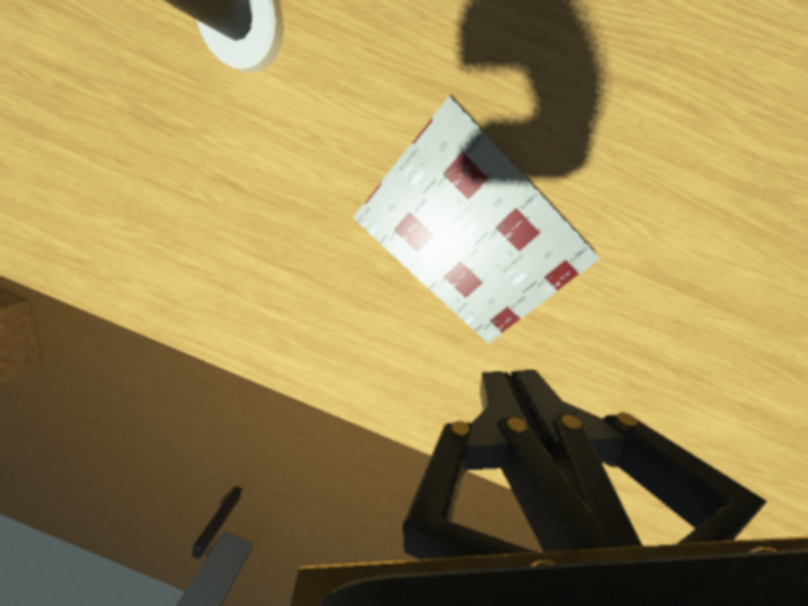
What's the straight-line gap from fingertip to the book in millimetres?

280 mm

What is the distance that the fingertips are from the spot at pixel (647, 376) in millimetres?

434 mm

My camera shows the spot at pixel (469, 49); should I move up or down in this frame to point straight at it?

Up

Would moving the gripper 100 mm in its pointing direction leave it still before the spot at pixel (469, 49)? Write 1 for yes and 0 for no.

1

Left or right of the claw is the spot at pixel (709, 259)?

Right

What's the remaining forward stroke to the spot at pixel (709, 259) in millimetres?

238 mm

